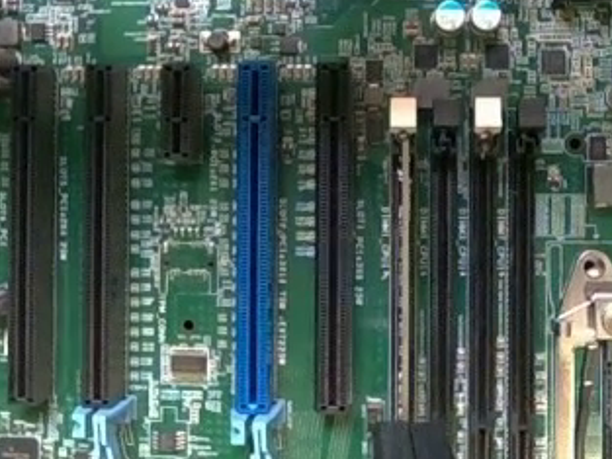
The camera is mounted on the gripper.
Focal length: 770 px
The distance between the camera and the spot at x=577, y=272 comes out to 8 inches.
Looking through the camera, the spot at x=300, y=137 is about 8 inches away.
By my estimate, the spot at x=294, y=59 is 8 inches from the camera.
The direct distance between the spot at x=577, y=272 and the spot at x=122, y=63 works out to 5 inches.
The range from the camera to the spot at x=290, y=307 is 8 inches.
